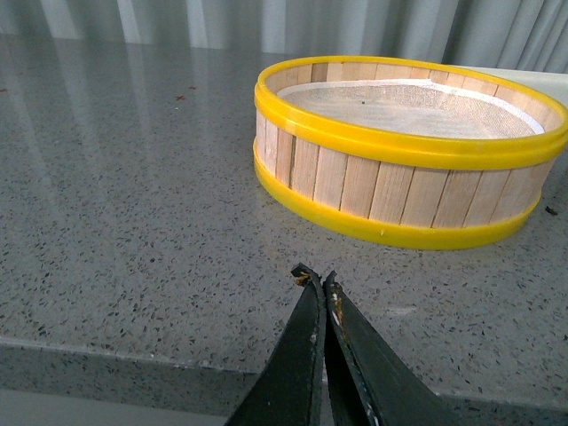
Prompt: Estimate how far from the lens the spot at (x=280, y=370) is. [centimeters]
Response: Looks like 6.6cm.

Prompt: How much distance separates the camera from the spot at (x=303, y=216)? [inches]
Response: Close to 9.1in.

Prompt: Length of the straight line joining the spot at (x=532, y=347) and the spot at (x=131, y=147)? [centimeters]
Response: 31.2cm or so.

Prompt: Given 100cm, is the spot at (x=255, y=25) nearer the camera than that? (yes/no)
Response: Yes.

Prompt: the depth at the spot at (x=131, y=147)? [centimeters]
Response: 30.9cm.

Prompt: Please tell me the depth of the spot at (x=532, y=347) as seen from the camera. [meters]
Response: Its depth is about 0.157m.

